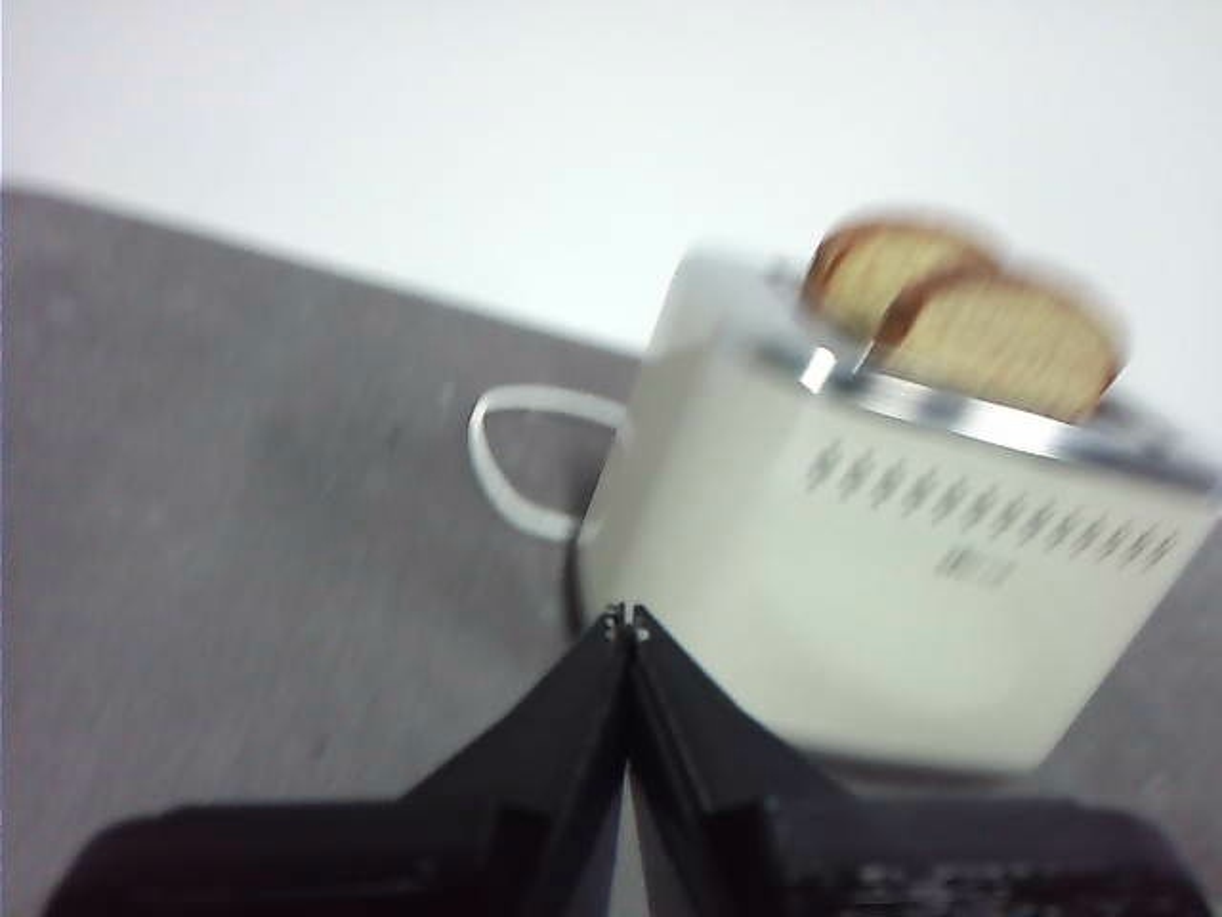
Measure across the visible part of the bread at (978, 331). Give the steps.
True size ≈ 9.4 cm
Edge pixels: (889, 307), (1118, 369)
Size in pixels = √((1118 - 889)² + (369 - 307)²) = 237 px
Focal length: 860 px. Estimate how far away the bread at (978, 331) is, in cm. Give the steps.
Distance = focal length × true size / size in pixels = 860 × 9.4 / 237 = 34.1 cm
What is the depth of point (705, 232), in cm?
79.2
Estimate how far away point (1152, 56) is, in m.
0.765
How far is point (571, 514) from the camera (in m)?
0.528
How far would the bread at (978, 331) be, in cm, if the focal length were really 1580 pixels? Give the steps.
Distance = focal length × true size / size in pixels = 1580 × 9.4 / 237 = 62.7 cm
